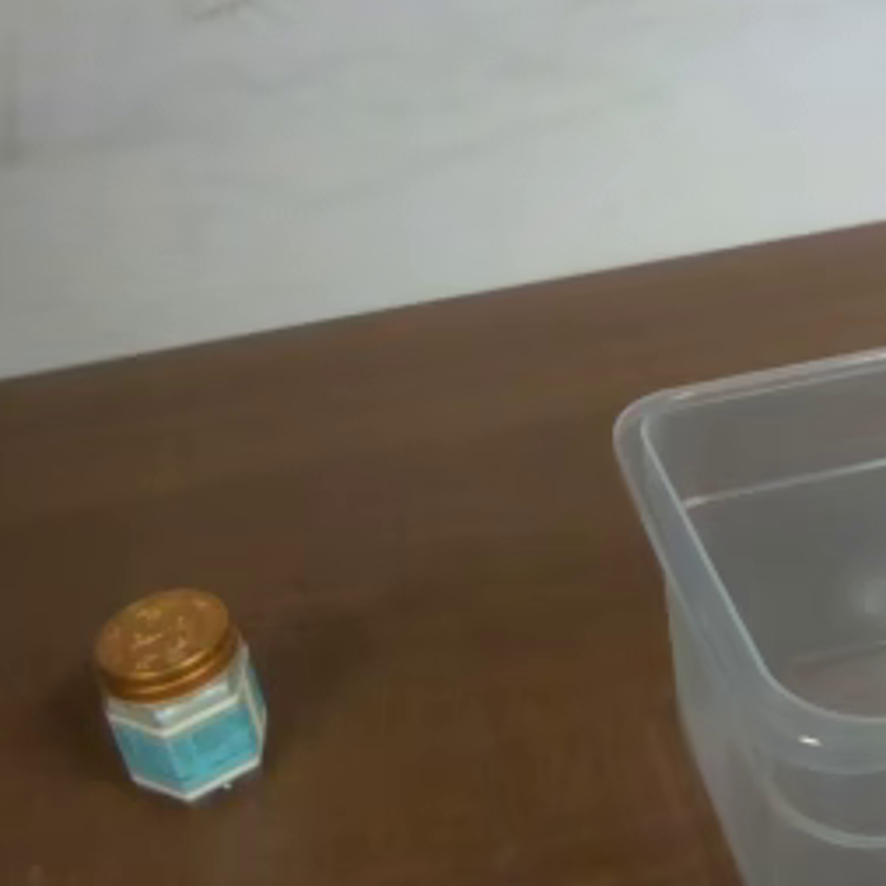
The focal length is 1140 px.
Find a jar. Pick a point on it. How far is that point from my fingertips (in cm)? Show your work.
Where the fingertips would meet: at (465, 836), depth ≈ 9.5 cm
Jar: at (187, 723), depth ≈ 31.6 cm
Ahead = object depth - fingertip depth = 31.6 - 9.5 = 22.1 cm
Right of the fingertips ≈ -8.0 cm
Down from the fingertips ≈ 4.7 cm
Total distance = sqrt(ahead^2 + right^2 + down^2) = sqrt(22.1^2 + (-8.0)^2 + 4.7^2) = 24.0 cm
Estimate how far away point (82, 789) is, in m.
0.343
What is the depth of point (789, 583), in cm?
33.4
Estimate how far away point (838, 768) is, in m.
0.197
